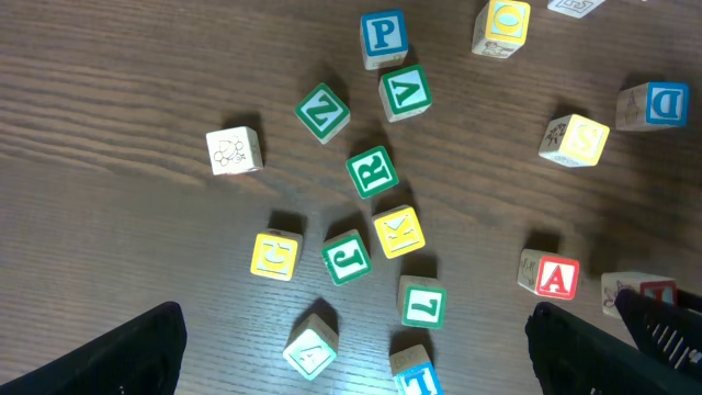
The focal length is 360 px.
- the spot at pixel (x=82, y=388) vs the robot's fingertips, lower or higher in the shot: Lower.
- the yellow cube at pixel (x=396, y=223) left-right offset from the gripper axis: Right: 3.1 cm.
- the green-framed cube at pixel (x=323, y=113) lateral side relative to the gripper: Left.
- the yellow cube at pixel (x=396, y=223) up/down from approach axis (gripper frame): Down: 5.7 cm.
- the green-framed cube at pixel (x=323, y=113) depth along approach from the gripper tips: 18.2 cm.
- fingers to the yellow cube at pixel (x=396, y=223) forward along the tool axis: 15.1 cm.
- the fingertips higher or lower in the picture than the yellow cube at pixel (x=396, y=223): Lower.
